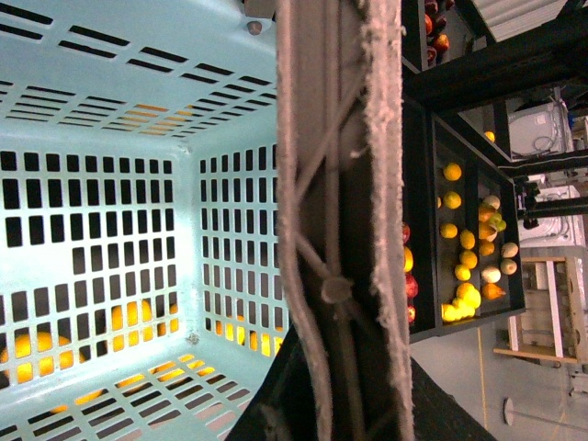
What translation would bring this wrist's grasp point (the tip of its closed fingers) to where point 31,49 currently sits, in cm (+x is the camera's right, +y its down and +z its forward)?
(-11.9, -9.6, 5.1)

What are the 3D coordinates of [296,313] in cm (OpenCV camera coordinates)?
(0.0, 1.8, 7.4)

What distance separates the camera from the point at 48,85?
0.627 ft

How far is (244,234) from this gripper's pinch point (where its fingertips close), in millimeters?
219

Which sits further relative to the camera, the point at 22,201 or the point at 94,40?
the point at 22,201

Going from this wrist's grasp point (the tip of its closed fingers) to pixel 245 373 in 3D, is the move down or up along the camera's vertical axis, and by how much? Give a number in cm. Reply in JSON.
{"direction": "down", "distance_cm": 10.3}

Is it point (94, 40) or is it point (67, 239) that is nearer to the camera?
point (94, 40)

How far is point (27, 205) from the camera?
0.264 m

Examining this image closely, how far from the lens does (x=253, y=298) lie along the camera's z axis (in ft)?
1.021

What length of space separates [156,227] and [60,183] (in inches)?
3.33

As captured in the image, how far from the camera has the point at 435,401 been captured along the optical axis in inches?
2.79

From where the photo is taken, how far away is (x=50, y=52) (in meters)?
0.157

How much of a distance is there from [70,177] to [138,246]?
0.077 meters

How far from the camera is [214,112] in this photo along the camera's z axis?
260mm

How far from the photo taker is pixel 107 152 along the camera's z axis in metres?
0.299

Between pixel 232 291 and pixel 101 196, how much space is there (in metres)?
0.136

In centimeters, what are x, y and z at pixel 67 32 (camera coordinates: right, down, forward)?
(-9.0, -7.6, 14.4)

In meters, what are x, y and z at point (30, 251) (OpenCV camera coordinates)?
(-0.193, 0.019, 0.267)

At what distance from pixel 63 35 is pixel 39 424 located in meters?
0.253

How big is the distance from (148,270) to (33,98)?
16.8 centimetres

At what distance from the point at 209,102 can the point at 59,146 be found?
13.0cm

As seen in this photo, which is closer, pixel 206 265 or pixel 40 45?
pixel 40 45

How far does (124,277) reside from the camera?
31.6 centimetres

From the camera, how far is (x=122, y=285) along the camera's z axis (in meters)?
0.314
